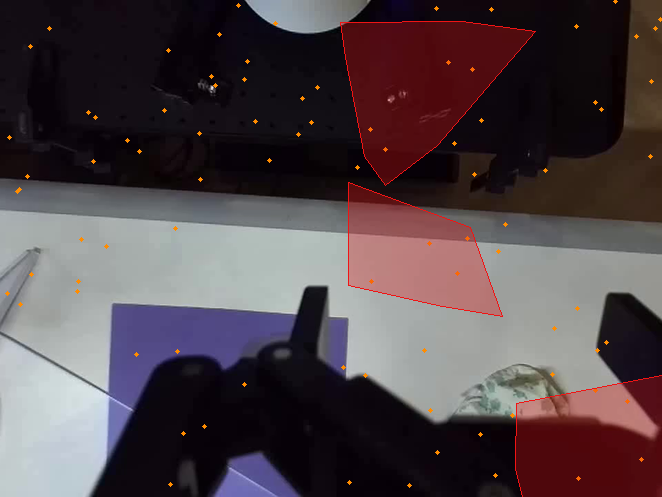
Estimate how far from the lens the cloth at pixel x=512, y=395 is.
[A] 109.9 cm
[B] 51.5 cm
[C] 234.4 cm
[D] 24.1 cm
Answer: [B] 51.5 cm
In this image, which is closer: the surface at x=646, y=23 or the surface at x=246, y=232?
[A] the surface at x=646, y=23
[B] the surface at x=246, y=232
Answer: [B] the surface at x=246, y=232
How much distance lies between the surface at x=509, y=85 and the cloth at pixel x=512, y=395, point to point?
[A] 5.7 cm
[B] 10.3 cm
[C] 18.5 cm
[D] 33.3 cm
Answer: [D] 33.3 cm
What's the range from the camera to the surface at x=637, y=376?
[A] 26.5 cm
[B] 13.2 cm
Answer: [B] 13.2 cm
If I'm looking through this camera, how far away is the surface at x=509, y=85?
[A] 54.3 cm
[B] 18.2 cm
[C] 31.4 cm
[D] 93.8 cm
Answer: [A] 54.3 cm
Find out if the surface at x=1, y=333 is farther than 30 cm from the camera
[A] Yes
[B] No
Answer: [A] Yes
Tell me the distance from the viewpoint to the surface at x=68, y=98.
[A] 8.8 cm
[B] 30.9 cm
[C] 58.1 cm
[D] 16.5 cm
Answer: [C] 58.1 cm
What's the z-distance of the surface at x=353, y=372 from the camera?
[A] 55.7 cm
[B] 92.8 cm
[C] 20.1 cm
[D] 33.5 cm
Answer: [A] 55.7 cm
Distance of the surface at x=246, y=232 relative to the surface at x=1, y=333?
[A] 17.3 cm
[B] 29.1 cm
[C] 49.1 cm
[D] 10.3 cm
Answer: [B] 29.1 cm
